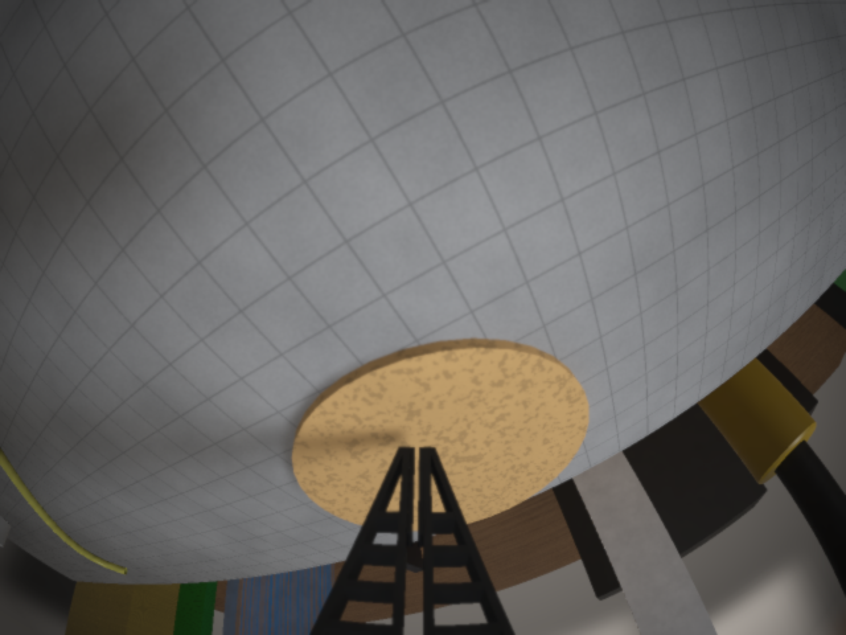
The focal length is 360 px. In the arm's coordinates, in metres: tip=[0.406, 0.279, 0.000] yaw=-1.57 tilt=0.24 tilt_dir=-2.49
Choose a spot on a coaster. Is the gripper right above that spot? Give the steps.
Coaster: at (454, 406)
Where the gripper would land: (413, 431)
Gap right in the image ≈ 0.011 m
Gap up in the image ≈ 0.009 m
Image right, in the arm's axes = (cos(yaw), sin(yaw)) = (cos(-1.57), sin(-1.57)) = (0.001, -1.000)
Image up, in the arm's axes = (-sin(yaw), cos(yaw)) = (1.000, 0.001)
Move = gap right × image right + gap up × image up = 0.011 × (0.001, -1.000) + 0.009 × (1.000, 0.001) = (0.009, -0.011) m
Target = tip + move = (0.406, 0.279) + (0.009, -0.011) = (0.415, 0.268) m
Length of the move = √(0.009² + (-0.011)²) = 0.014 m
Lined up (within 0.02 m)? 0.014 < 0.02, so yes
